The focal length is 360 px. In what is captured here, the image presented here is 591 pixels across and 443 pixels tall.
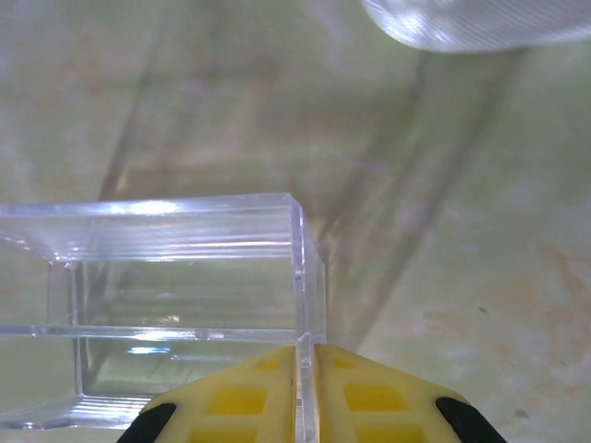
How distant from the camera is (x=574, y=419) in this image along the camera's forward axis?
13.1 cm

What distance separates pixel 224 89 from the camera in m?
0.139

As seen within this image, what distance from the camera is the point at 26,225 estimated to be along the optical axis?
13.8 cm

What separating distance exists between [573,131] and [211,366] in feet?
0.532

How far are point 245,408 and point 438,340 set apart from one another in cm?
9.0

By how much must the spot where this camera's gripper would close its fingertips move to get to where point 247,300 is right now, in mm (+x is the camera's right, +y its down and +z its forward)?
(-22, -5, 50)

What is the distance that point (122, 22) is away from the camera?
142mm

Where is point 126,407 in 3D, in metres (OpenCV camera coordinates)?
(-0.071, 0.077, 0.148)

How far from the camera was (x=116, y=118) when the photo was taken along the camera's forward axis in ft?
0.474

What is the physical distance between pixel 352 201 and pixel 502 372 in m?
0.085

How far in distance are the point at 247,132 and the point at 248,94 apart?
0.014 meters

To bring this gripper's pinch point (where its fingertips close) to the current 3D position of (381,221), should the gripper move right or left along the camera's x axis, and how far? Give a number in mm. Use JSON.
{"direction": "right", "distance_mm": 30}

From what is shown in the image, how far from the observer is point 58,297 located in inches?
5.98

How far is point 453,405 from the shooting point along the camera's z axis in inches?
2.40

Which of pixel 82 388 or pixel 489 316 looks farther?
pixel 82 388

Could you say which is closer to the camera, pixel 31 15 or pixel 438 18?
pixel 438 18

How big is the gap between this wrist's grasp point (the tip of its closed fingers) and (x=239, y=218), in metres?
0.059

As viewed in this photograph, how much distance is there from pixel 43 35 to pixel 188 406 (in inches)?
6.37

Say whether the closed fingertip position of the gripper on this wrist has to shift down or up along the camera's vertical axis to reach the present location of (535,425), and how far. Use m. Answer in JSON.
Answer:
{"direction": "down", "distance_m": 0.039}

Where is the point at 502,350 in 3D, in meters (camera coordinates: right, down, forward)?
(0.076, 0.048, 0.132)

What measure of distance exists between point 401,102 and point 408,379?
0.322ft

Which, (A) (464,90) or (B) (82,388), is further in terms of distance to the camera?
(B) (82,388)

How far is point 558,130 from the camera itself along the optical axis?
126 mm

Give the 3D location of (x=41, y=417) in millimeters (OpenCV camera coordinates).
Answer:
(-108, 82, 150)

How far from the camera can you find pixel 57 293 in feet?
0.498
